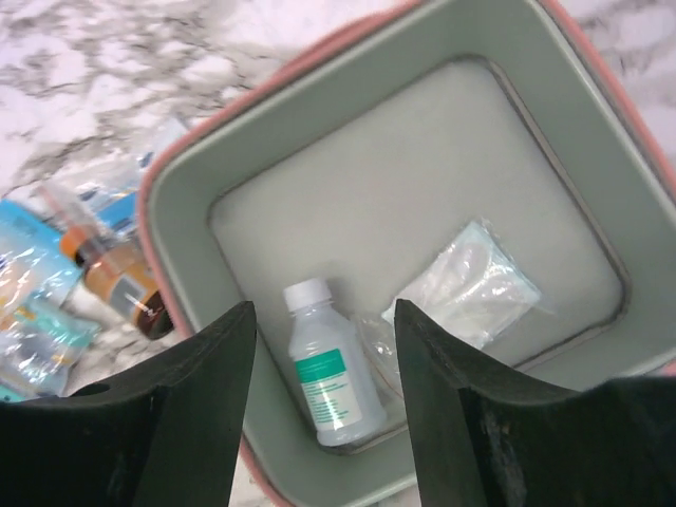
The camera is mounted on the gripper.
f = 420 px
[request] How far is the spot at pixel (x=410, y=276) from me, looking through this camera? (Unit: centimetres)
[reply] Close to 29.0 centimetres.
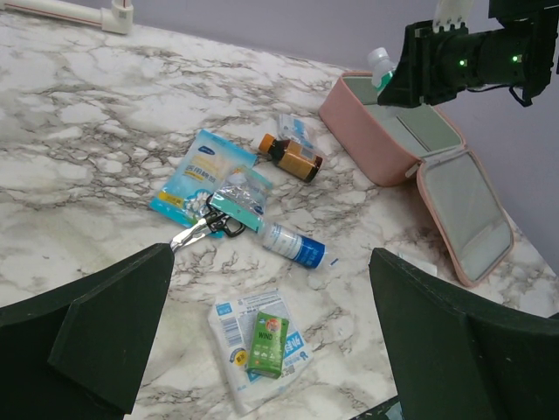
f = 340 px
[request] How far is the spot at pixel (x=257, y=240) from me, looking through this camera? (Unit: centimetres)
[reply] Close to 45.2 centimetres.
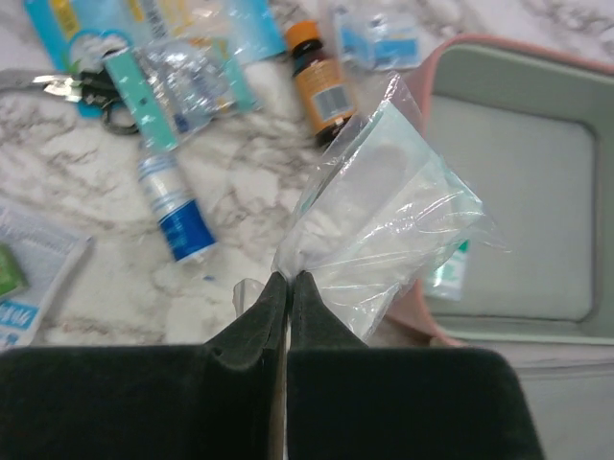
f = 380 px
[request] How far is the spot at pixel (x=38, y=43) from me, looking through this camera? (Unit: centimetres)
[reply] Close to 28.7 centimetres.
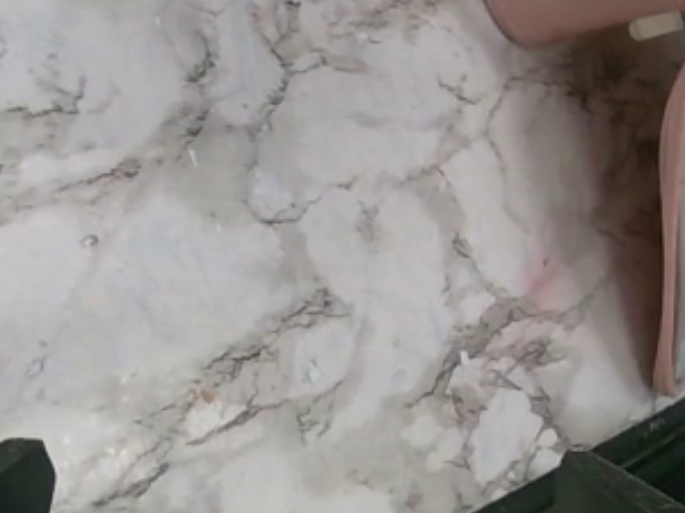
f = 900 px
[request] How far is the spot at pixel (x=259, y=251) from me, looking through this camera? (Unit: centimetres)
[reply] Close to 33.3 centimetres.
